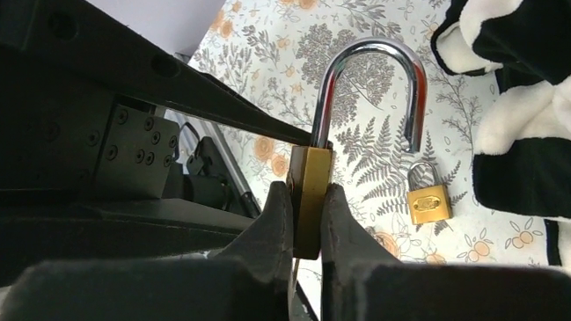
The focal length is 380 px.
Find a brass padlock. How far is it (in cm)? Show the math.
Position in the image: (428, 206)
Endpoints: (408, 196), (445, 187)
Size in pixels = sqrt((445 - 408)^2 + (196 - 187)^2) = 38 px
Real size ≈ 3.6 cm
Distance from the camera = focal length * real size / size in pixels = 380 * 3.6 / 38 = 36.0 cm
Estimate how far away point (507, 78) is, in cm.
28.3
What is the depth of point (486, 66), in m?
0.31
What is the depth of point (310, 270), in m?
0.11
